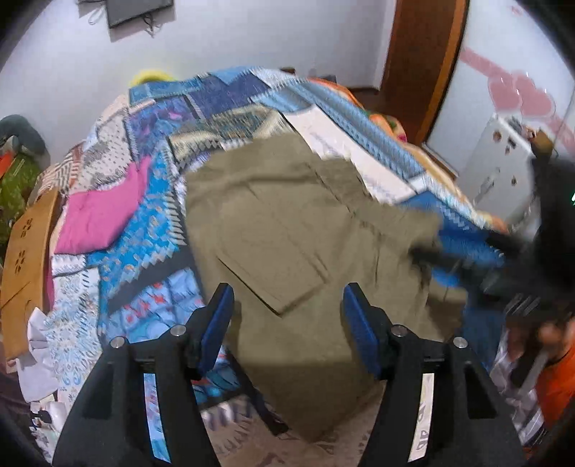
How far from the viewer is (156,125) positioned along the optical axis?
1.531 ft

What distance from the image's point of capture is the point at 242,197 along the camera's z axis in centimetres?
18.9

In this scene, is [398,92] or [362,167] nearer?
[362,167]

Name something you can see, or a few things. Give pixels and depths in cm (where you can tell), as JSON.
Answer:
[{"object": "white cabinet", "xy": [503, 179]}, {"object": "wooden board", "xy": [24, 269]}, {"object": "olive-green pants", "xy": [294, 233], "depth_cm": 16.3}, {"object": "bedspread", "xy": [151, 215], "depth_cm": 24.0}, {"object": "pink cloth", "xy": [104, 212], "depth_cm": 31.9}]

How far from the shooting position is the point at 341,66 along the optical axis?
1.606 meters

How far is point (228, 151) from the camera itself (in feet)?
0.895

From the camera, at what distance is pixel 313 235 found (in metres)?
0.162

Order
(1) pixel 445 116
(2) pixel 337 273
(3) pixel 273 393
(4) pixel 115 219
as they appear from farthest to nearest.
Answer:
1. (1) pixel 445 116
2. (4) pixel 115 219
3. (2) pixel 337 273
4. (3) pixel 273 393

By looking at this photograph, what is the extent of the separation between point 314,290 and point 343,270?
2.5 cm

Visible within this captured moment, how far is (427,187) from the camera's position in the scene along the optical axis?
13.25 inches

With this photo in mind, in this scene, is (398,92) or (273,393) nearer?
(273,393)

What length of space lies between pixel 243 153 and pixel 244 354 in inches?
9.31

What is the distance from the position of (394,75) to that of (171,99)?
215.4cm

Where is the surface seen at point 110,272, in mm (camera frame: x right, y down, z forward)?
(-296, 68, 275)

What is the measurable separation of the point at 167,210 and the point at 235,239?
13.6 cm

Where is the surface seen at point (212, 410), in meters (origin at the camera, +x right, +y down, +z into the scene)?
(-0.051, 0.120, 0.104)

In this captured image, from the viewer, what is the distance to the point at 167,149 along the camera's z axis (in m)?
0.338

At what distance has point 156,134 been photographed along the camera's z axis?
1.518ft
